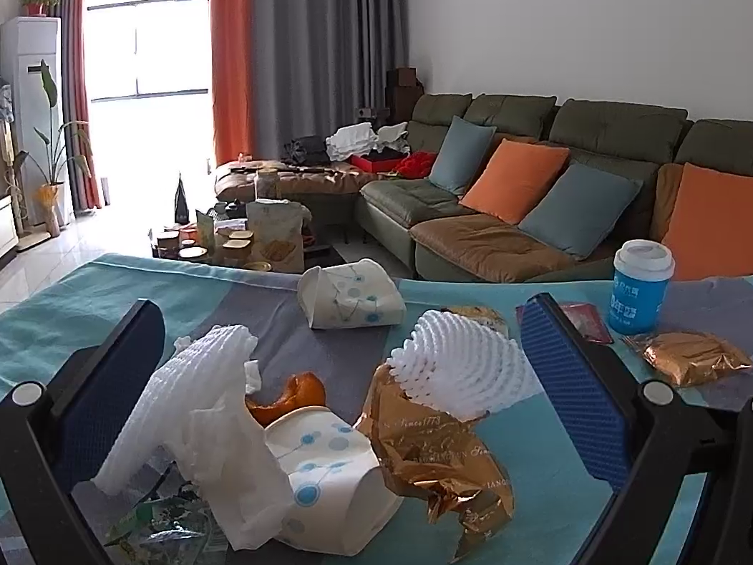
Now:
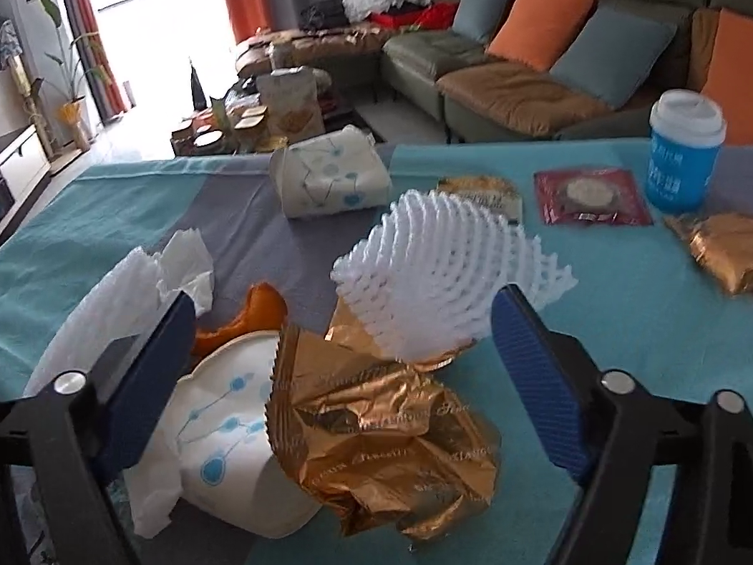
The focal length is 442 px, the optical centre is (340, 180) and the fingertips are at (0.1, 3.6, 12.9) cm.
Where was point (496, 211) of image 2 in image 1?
[494, 329]
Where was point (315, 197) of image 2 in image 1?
[342, 312]
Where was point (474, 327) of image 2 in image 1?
[488, 403]
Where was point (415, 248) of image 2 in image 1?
[447, 346]
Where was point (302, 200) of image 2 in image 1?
[331, 314]
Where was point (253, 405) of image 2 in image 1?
[324, 454]
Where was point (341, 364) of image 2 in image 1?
[411, 413]
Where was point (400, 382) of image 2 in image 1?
[449, 430]
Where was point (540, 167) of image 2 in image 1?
[520, 302]
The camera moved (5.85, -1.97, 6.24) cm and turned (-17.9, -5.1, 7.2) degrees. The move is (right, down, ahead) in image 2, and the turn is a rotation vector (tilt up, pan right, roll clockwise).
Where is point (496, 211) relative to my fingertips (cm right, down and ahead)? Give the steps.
Match in image 1: (494, 329)
Lens distortion: too large to triangulate
Estimated depth ≈ 28.4 cm
Right of the camera ≈ 10.5 cm
Down from the camera ≈ 2.1 cm
From the fingertips = (right, down, depth) - fingertips = (10.5, 2.1, 28.4) - (0.1, 3.6, 12.9) = (10.4, -1.5, 15.5) cm
Would the fingertips close on that exact spot? no
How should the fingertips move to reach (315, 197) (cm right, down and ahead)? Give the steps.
Match in image 1: (342, 312)
Lens distortion: small
With the camera's turn undone = (342, 312) rotated by (17.9, 5.1, -7.2) degrees = (388, 167)
Shift in x = 388 - 315 = 73 px
Pixels from centre = 388 - 340 = 48 px
Depth = (focal length · move right - pixels from centre · move ahead) / shift = (442 · 5.85 - 48 · 6.24) / 73 = (2585.7 - 299.52) / 73 = 2286.18 / 73 = 31.3 cm
Right of the camera = (x - centre x) · depth / focal length = (315 - 340) · 31.3 / 442 = -1.8 cm
Down from the camera = (y - centre y) · depth / focal length = (197 - 180) · 31.3 / 442 = 1.2 cm
From the fingertips = (right, down, depth) - fingertips = (-1.8, 1.2, 31.3) - (0.1, 3.6, 12.9) = (-1.9, -2.4, 18.4) cm
Would the fingertips close on that exact spot? no
